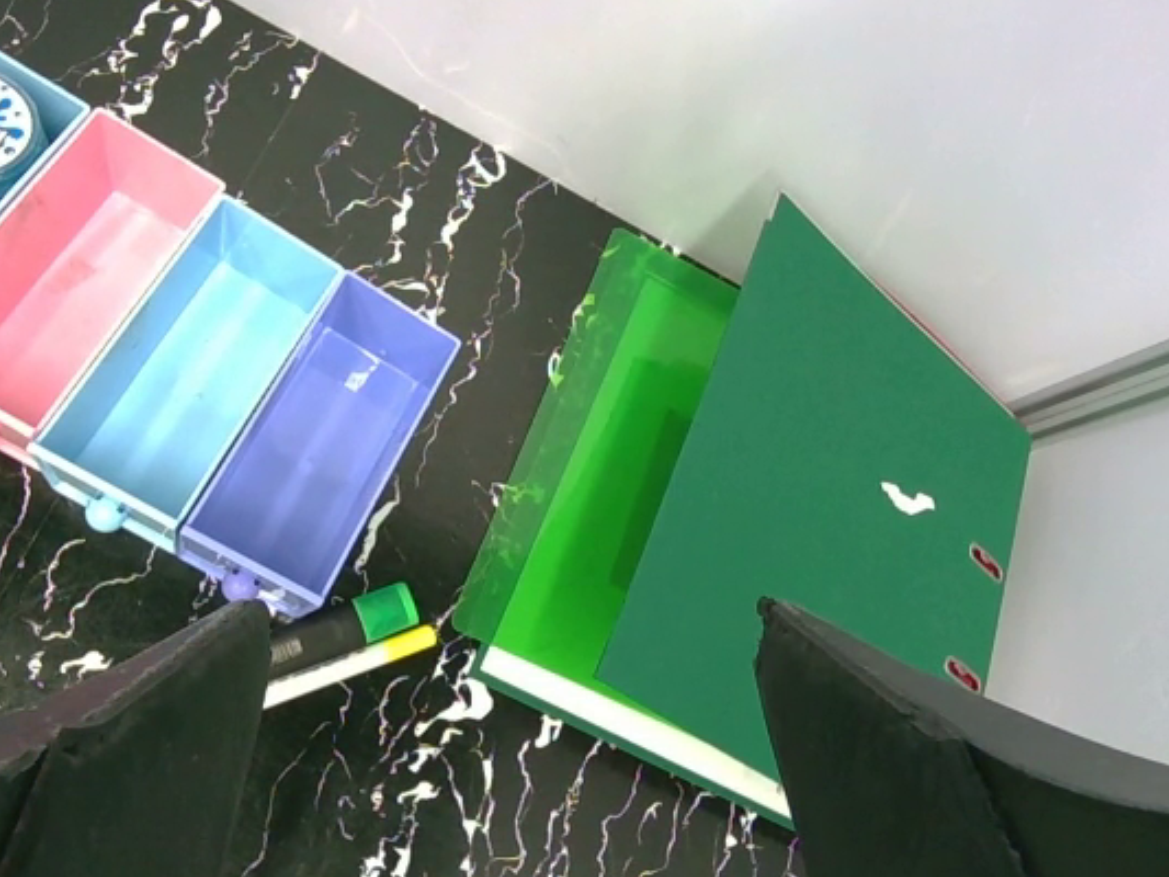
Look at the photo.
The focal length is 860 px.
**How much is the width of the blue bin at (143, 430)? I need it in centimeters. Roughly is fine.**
9

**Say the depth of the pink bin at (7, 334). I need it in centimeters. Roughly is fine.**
46

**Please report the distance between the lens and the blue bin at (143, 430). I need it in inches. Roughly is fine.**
19

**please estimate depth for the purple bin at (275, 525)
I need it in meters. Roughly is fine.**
0.49

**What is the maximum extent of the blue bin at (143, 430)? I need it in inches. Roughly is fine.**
7

